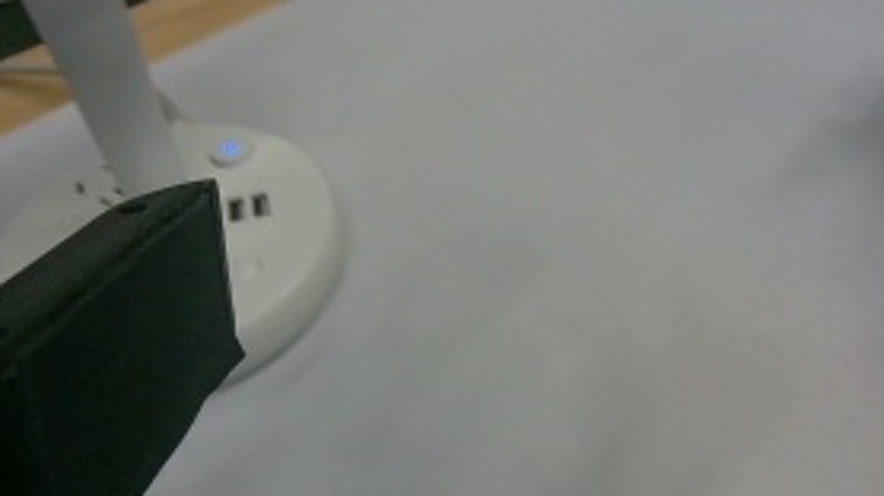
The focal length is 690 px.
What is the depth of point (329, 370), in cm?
24.2
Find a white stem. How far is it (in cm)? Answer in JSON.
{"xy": [84, 23], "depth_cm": 18.3}
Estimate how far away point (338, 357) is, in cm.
24.6
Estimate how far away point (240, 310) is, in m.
0.223
